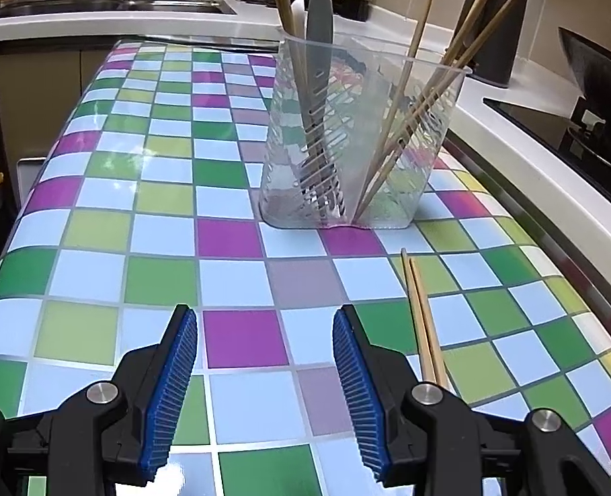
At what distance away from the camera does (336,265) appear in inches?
12.40

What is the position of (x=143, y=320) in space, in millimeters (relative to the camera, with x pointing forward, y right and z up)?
(235, -97, -45)

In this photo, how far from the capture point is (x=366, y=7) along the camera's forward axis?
1113mm

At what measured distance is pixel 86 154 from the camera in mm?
350

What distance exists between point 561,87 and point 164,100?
0.994m

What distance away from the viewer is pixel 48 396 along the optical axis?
17.6cm

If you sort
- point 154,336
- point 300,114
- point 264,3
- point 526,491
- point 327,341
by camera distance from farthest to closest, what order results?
point 264,3, point 300,114, point 327,341, point 154,336, point 526,491

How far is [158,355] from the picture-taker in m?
0.093

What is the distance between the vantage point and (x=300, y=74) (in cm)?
26.0

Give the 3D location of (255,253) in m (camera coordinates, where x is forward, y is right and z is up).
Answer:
(0.307, -0.037, -0.004)

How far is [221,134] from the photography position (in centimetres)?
44.3

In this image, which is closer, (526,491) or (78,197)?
(526,491)

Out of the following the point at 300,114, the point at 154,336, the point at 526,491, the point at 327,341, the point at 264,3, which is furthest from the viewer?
the point at 264,3

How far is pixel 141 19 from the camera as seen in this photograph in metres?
0.702

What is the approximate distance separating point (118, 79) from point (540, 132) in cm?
63.9

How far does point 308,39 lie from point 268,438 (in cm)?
23.7

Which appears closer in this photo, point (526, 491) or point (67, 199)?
point (526, 491)

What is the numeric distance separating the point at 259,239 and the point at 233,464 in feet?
0.588

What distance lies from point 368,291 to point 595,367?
20.8 centimetres

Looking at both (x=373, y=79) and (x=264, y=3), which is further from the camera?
(x=264, y=3)

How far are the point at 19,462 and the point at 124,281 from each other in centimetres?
20.6

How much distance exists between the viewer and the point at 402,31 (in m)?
1.007

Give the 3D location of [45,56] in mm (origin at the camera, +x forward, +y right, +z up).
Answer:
(679, -548, 400)
